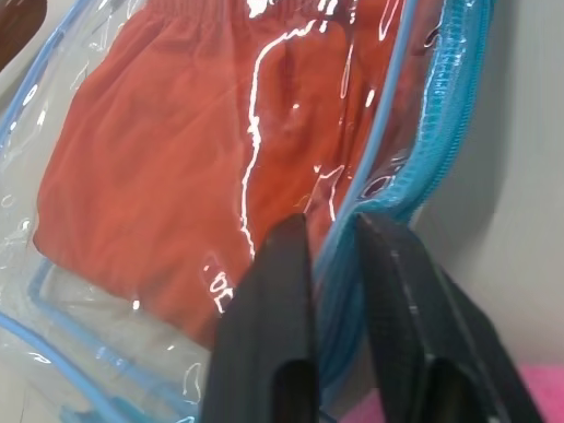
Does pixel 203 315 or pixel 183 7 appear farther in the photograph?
pixel 183 7

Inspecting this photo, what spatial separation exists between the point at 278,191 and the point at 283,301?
0.052 m

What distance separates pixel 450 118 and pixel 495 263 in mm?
41

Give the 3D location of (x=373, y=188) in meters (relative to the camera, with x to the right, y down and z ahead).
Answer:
(0.021, -0.005, 0.099)

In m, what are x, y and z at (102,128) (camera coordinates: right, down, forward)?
(-0.068, -0.031, 0.161)

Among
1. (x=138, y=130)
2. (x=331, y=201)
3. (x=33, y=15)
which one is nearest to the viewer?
(x=331, y=201)

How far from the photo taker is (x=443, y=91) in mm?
108

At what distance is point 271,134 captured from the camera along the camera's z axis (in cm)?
12.0

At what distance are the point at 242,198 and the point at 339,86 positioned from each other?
4.1 cm

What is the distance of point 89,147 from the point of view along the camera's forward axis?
16.3 cm

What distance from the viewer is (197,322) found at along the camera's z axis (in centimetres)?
11.4

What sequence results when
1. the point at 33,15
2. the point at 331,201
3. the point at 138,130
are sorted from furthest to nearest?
the point at 33,15, the point at 138,130, the point at 331,201

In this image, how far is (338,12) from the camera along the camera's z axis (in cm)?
12.7

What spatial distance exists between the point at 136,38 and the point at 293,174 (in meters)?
0.100

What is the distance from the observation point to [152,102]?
0.155m

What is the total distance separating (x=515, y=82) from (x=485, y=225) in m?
0.048

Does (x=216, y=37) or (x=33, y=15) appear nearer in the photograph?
(x=216, y=37)

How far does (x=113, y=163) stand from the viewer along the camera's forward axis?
156 mm

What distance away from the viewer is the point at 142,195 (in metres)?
0.143

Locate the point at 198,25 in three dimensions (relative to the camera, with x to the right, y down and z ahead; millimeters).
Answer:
(-30, -67, 153)

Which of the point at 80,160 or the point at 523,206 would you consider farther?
the point at 80,160

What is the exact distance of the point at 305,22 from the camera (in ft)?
0.425

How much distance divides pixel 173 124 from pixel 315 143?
5.7 cm
